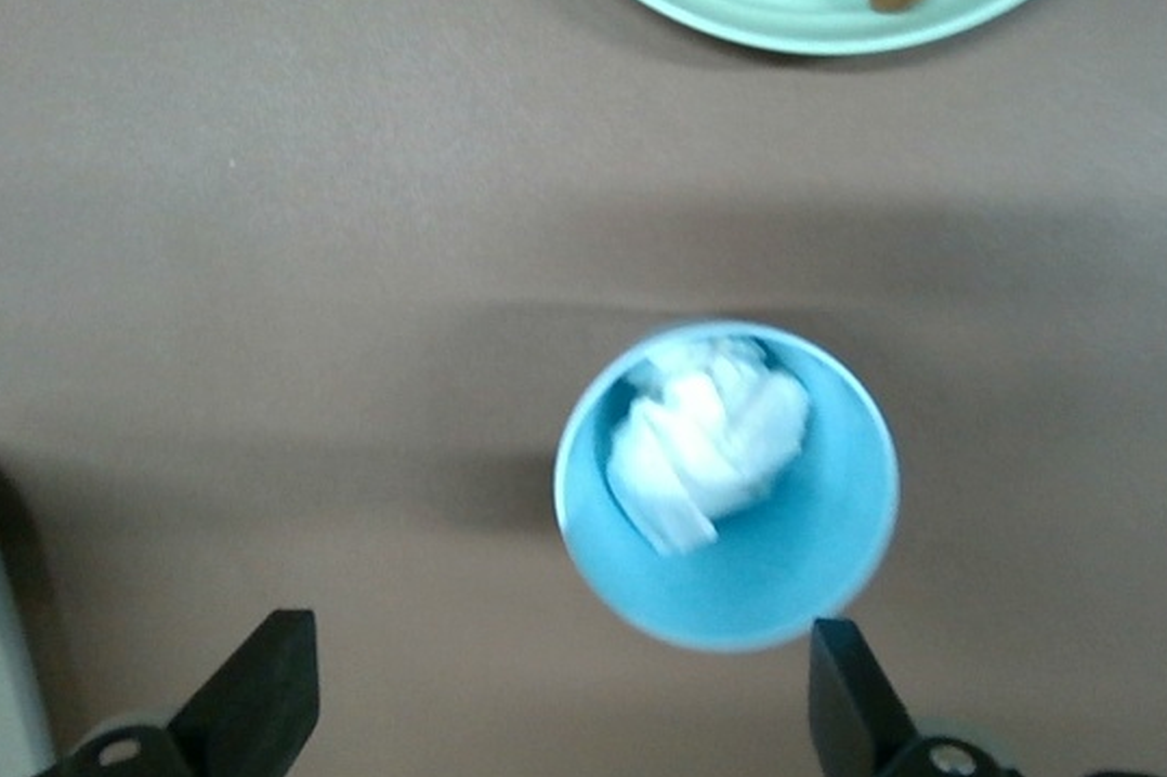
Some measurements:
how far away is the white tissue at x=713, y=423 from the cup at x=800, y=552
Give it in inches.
About 1.6 inches, straight-line.
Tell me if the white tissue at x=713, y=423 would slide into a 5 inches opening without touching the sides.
yes
